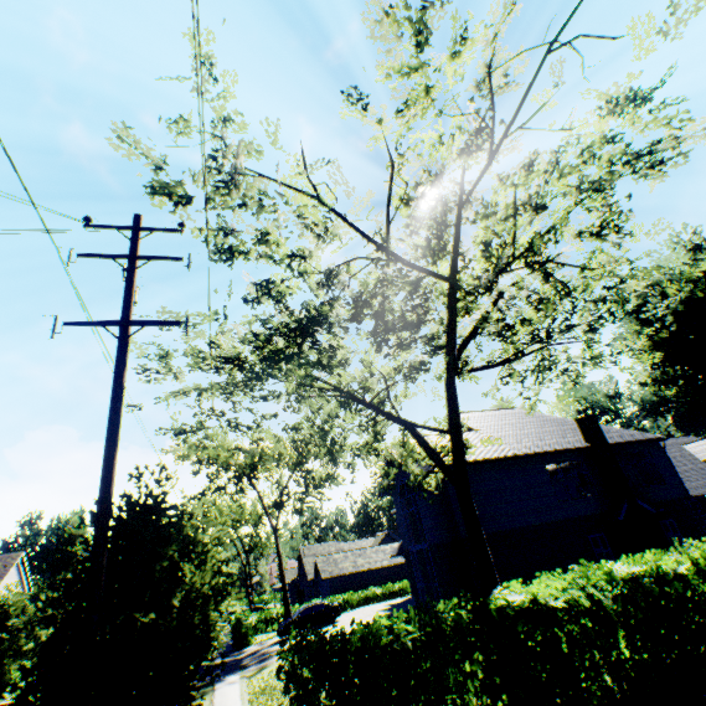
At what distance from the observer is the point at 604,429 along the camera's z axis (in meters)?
26.2

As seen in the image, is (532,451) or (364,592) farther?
(364,592)

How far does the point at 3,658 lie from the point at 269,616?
38.7m

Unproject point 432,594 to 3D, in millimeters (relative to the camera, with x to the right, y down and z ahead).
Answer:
(4224, 12991, 21789)

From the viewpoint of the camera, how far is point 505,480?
21.3 meters

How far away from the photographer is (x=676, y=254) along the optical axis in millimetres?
47584

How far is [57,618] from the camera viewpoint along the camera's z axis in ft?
23.4

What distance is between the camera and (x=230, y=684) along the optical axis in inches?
795

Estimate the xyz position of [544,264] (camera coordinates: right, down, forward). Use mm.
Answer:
(5658, -2626, 11910)

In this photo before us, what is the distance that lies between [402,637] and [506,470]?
50.2ft

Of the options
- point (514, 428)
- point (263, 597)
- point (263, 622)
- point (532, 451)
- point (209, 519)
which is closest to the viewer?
point (532, 451)

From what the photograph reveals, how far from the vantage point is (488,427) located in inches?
1020

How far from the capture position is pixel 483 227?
9288 mm

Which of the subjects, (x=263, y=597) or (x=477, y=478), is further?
(x=263, y=597)

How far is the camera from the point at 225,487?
40.8 m

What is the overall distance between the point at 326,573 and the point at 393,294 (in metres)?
43.8

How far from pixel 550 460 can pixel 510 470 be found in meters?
2.77

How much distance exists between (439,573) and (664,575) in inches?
417

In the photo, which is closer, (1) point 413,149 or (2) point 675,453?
(1) point 413,149

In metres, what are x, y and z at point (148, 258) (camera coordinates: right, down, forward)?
(-4.46, -2.05, 8.46)

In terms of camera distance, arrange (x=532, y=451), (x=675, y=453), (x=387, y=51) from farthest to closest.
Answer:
(x=675, y=453)
(x=532, y=451)
(x=387, y=51)

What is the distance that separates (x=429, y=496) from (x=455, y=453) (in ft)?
32.3

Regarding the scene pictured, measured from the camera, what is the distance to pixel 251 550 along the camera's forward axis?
50357 millimetres
